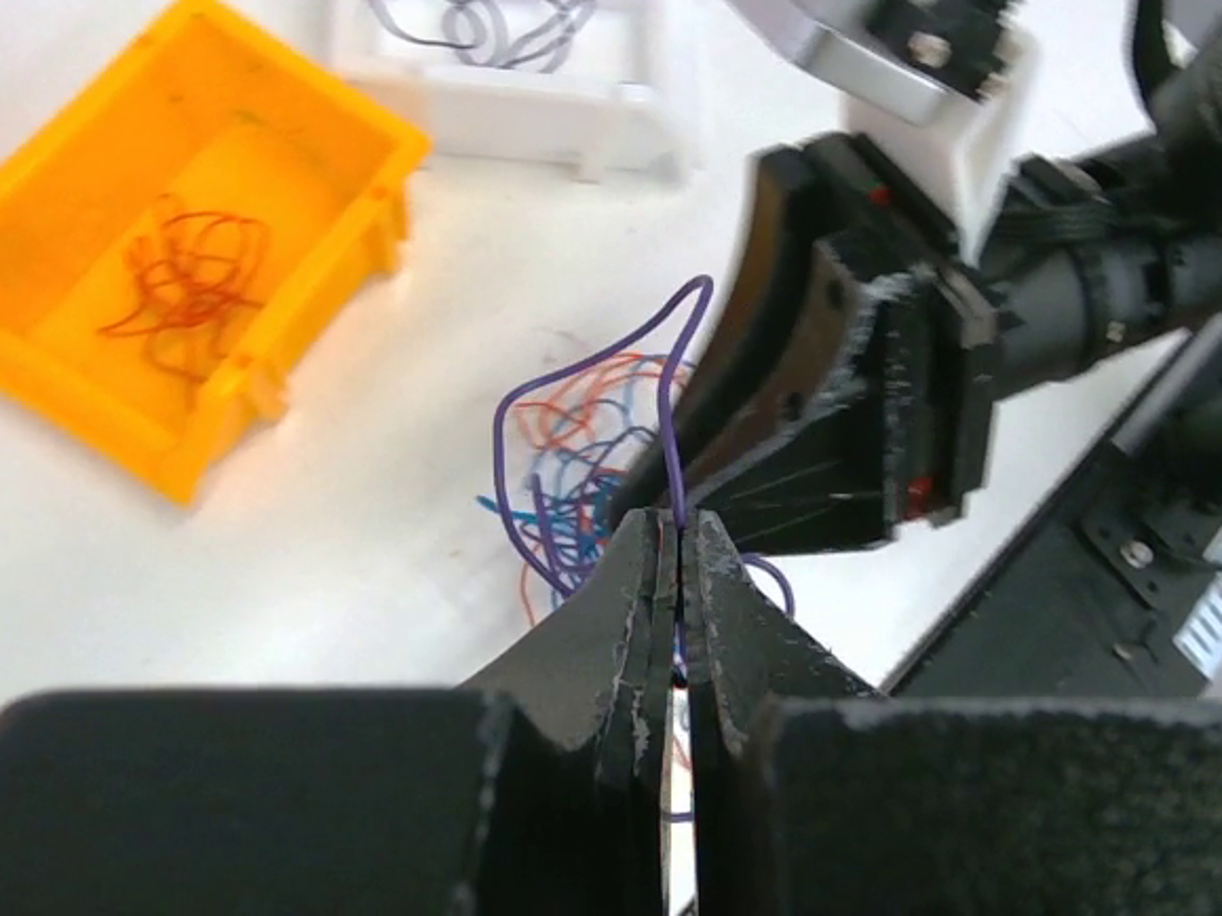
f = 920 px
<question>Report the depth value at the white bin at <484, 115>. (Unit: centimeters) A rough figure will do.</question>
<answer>Approximately 43 centimeters.</answer>
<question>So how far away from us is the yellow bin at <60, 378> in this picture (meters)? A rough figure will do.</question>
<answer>About 0.36 meters from the camera.</answer>
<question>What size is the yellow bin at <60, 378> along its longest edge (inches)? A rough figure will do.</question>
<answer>Around 7 inches, longest side.</answer>
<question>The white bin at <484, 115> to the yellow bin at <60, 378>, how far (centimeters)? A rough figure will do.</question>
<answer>About 21 centimeters apart.</answer>
